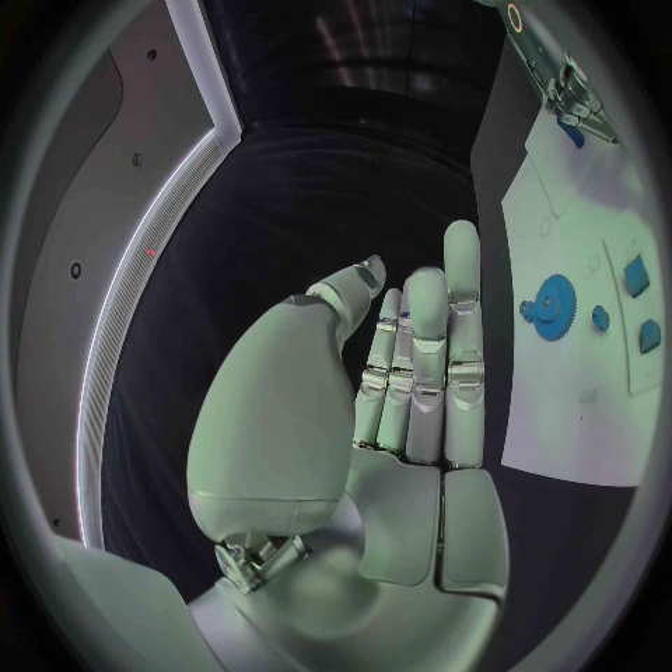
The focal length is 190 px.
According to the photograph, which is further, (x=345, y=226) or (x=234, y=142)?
(x=234, y=142)

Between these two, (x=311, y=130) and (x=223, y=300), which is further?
(x=311, y=130)

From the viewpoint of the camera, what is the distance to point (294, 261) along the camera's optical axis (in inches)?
27.97

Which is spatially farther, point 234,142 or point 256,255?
point 234,142

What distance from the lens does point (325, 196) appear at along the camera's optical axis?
783 mm

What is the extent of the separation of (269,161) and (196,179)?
57.3cm

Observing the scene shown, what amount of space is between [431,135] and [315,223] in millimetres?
872

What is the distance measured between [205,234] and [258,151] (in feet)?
1.906

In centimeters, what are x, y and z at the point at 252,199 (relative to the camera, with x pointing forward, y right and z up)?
(84.3, -44.9, 57.8)

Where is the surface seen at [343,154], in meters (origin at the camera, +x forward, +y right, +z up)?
(0.859, 0.026, 0.795)

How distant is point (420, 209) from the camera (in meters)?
0.722

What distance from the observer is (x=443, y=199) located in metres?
0.732

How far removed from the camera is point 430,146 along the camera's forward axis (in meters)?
0.856

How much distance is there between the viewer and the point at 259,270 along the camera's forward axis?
720mm

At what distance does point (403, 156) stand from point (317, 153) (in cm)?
48.0

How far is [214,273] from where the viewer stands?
75.3 centimetres

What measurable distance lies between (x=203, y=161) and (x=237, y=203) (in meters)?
0.580

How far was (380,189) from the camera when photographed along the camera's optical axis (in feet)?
2.520

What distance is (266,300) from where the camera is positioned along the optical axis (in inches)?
26.88

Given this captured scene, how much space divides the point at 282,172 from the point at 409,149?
2.377 feet

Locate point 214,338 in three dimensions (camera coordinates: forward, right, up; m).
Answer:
(0.676, -0.496, 0.000)
